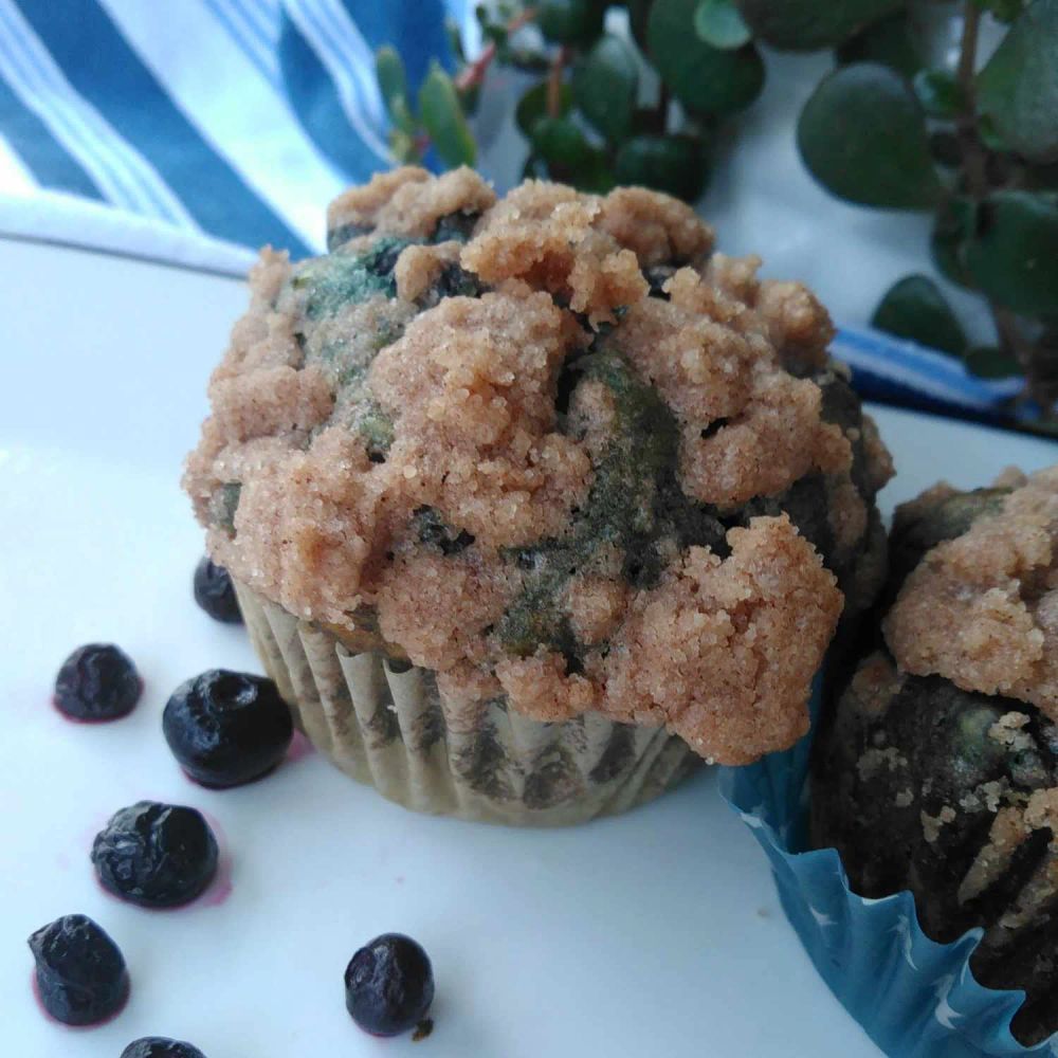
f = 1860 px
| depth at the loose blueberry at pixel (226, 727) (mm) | 208 |
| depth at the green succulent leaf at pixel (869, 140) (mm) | 245 |
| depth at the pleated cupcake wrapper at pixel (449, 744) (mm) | 202 |
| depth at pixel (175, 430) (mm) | 251 |
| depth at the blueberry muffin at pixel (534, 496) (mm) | 184 |
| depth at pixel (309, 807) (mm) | 211 |
